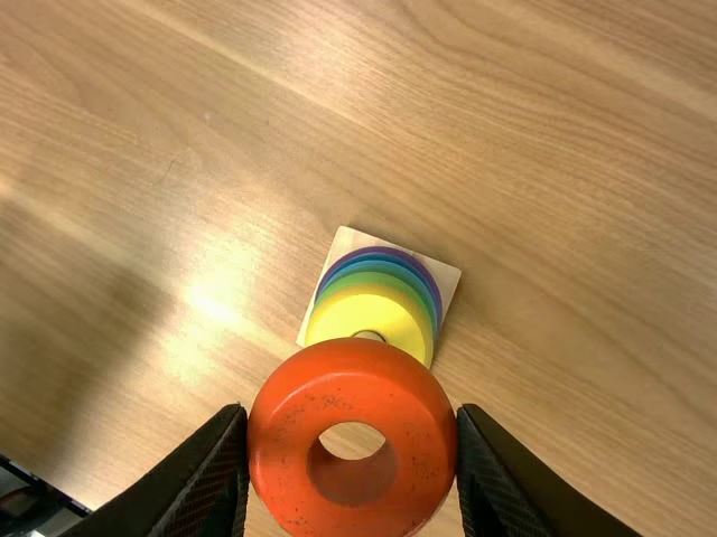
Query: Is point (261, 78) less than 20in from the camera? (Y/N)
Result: Y.
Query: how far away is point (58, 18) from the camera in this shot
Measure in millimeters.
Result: 310mm.
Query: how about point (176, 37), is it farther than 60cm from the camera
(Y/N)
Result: N.
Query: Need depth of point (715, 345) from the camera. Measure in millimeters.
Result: 282mm.
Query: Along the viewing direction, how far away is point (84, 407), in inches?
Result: 12.6in.
